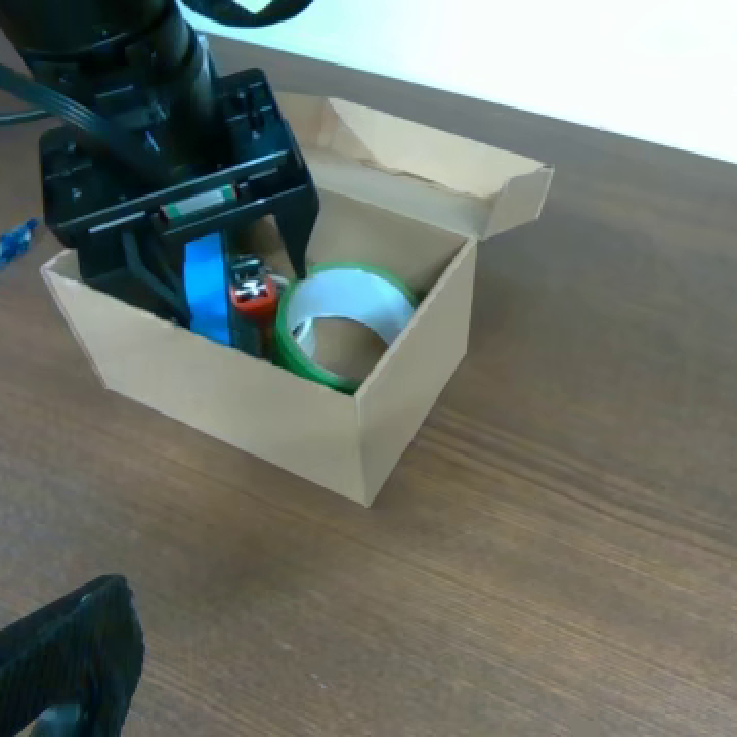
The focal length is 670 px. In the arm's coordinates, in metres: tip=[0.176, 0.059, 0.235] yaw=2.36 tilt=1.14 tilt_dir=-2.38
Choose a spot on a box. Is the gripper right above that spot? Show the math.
Box: at (402, 215)
Spot straight below the gripper: below the picture
Offset right in the picture: about -0.029 m
Offset up in the picture: about 0.290 m
Picture right, in the arm's axes = (cos(yaw), sin(yaw)) = (cos(2.36), sin(2.36)) = (-0.710, 0.704)
Picture up, in the arm's axes = (-sin(yaw), cos(yaw)) = (-0.704, -0.710)
Move = offset right * picture right + offset up * picture up = -0.029 * (-0.710, 0.704) + 0.290 * (-0.704, -0.710) = (-0.184, -0.226) m
New position = tip + move = (0.176, 0.059) + (-0.184, -0.226) = (-0.008, -0.167) m
Length of the move = sqrt((-0.184)^2 + (-0.226)^2) = 0.291 m
Lined up (within 0.02 m)? 0.291 >= 0.02, so no
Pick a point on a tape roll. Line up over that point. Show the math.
Tape roll: at (357, 293)
Spot straight below the gripper: below the picture
Offset right in the picture: about -0.056 m
Offset up in the picture: about 0.272 m
Picture right, in the arm's axes = (cos(yaw), sin(yaw)) = (cos(2.36), sin(2.36)) = (-0.710, 0.704)
Picture up, in the arm's axes = (-sin(yaw), cos(yaw)) = (-0.704, -0.710)
Move = offset right * picture right + offset up * picture up = -0.056 * (-0.710, 0.704) + 0.272 * (-0.704, -0.710) = (-0.152, -0.233) m
New position = tip + move = (0.176, 0.059) + (-0.152, -0.233) = (0.024, -0.174) m
Length of the move = sqrt((-0.152)^2 + (-0.233)^2) = 0.278 m
Lined up before the move (within 0.02 m)? 0.278 >= 0.02, so no
